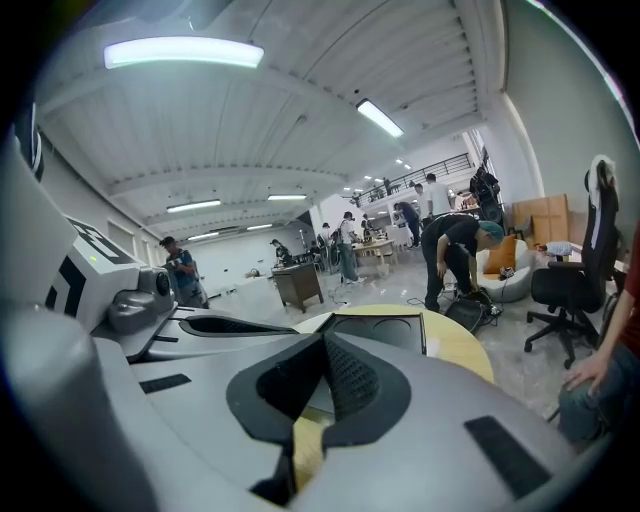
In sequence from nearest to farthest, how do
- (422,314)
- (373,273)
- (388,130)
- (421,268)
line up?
(422,314), (388,130), (421,268), (373,273)

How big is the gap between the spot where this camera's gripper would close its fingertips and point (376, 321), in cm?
33.2

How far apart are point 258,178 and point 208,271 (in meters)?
3.905

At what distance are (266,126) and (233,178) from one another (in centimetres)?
136.7

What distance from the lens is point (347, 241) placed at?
11.538ft

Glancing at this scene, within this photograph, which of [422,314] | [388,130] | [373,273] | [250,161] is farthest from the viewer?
[373,273]

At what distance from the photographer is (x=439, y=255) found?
1.219 meters

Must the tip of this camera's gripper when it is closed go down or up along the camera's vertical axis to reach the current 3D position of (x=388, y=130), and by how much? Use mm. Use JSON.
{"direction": "up", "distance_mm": 2265}

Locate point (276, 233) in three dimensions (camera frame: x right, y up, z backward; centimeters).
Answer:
(-178.2, 98.6, -550.4)

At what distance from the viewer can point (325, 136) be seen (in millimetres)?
2405

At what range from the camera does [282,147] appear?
2.438 metres

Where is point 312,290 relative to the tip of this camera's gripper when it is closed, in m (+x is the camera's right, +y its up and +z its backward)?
(-0.200, -0.519, -2.636)

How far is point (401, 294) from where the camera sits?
2303 mm

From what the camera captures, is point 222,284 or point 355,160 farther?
point 222,284

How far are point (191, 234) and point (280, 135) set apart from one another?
4.727 meters

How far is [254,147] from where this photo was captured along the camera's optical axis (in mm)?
2197

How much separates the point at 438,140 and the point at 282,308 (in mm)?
5260

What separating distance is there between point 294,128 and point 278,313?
134.09 inches

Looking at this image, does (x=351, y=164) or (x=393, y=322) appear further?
(x=351, y=164)

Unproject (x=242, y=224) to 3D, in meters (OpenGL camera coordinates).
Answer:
(-2.943, 1.274, -5.009)

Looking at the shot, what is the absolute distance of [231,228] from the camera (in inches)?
195.02

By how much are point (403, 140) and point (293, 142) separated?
2.667 m

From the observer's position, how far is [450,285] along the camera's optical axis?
1868mm

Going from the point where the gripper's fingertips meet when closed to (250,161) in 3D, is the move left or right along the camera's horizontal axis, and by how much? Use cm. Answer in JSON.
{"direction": "left", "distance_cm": 146.4}

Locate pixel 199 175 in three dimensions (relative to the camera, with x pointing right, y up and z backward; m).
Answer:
(-2.329, 1.579, -2.137)

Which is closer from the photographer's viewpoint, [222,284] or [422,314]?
[422,314]

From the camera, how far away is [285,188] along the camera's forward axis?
165.19 inches
